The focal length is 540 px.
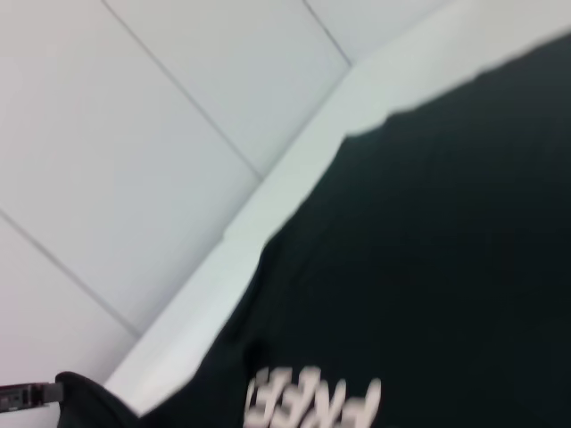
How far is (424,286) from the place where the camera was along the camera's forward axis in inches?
17.56

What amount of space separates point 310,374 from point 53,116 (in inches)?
26.92

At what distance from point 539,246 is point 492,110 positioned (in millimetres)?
263

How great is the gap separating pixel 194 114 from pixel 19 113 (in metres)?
0.314

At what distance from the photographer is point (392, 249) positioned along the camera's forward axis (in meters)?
0.528

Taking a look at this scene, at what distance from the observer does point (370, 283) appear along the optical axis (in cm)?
50.8

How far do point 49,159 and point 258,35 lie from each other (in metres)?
0.521

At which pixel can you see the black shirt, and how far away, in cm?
[428, 267], 46.1 cm

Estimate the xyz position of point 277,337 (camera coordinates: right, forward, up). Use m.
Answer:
(-0.014, 0.555, -0.125)

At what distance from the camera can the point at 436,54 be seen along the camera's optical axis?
91.1 centimetres

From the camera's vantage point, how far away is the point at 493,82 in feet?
2.151

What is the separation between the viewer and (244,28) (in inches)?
45.61

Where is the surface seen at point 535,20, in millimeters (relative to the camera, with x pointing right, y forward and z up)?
(318, 709, 253)

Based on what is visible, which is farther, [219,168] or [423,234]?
[219,168]

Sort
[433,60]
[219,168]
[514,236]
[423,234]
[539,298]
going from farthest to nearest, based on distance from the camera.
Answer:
[219,168], [433,60], [423,234], [514,236], [539,298]

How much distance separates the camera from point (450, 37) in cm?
93.0

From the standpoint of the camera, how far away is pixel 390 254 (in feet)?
1.717

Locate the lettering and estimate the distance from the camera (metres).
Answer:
[312, 400], 0.436 metres

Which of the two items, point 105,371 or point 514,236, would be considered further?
point 105,371
